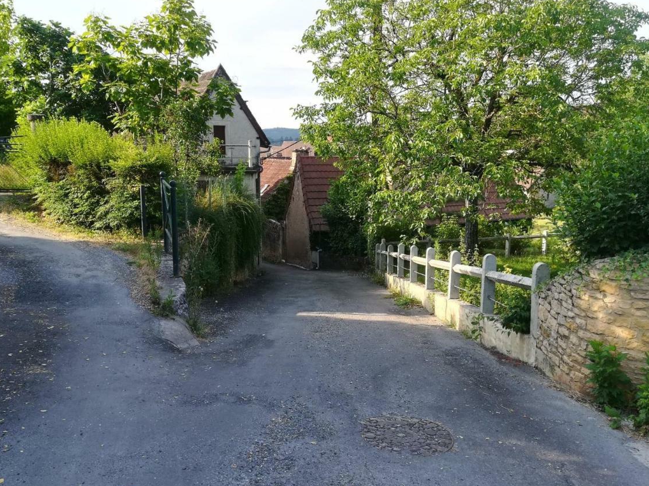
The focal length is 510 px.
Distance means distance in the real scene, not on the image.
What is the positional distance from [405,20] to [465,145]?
4396mm

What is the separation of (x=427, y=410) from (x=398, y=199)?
6.71 meters

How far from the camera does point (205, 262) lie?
1046cm

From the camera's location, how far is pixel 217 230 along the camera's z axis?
1143 cm

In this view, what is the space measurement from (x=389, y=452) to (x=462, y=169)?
8317mm

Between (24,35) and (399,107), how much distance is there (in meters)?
18.5

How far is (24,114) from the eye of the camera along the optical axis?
2150 cm

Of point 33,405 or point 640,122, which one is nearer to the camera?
point 33,405

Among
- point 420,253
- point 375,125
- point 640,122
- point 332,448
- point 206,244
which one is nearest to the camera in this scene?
point 332,448

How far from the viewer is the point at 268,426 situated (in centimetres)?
460

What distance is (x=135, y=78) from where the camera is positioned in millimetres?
13694

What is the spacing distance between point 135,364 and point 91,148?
8.13m

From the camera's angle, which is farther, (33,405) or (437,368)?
(437,368)

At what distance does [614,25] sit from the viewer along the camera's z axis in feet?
36.0

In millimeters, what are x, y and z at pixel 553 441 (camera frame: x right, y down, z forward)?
(2034, 1760, 4545)

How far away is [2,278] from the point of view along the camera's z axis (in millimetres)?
8309

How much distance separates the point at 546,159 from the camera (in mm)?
11400

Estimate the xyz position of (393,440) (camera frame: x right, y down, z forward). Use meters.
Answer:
(0.61, 1.72, 4.45)

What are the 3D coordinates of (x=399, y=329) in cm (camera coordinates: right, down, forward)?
(130, 150, 883)

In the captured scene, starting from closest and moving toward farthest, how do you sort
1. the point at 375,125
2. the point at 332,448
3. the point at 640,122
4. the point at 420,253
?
the point at 332,448
the point at 640,122
the point at 375,125
the point at 420,253

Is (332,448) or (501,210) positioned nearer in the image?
(332,448)

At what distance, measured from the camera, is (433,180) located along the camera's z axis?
11.5 metres

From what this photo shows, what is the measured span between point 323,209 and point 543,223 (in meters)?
10.5
